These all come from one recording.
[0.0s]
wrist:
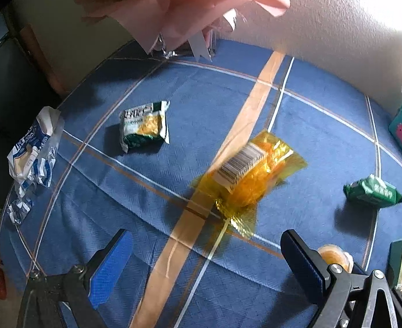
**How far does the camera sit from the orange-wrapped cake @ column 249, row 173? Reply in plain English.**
About 5.7in.

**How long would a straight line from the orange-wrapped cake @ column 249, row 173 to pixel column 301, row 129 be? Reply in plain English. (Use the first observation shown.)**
Best guess: 5.3in.

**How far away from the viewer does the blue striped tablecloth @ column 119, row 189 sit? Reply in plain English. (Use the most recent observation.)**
It's roughly 7.7in from the lens.

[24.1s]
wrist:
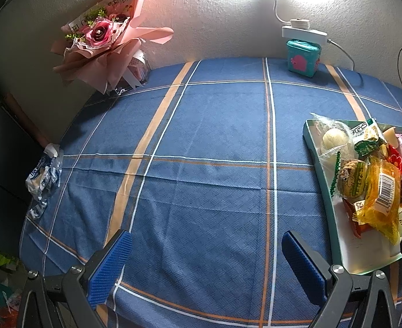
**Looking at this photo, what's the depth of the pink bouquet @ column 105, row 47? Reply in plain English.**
12.2in.

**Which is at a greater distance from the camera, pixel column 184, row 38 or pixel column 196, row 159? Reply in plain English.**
The more distant is pixel column 184, row 38.

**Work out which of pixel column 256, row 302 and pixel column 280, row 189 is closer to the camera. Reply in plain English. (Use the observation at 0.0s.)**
Pixel column 256, row 302 sits closer.

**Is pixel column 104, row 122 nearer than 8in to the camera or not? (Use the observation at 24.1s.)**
nope

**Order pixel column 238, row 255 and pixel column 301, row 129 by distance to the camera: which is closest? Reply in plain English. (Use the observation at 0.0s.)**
Pixel column 238, row 255, I think.

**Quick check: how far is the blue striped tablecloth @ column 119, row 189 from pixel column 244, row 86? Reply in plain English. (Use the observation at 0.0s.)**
approx 9.2in

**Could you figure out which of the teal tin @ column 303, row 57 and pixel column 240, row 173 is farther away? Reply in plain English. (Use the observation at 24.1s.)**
The teal tin @ column 303, row 57 lies farther out.

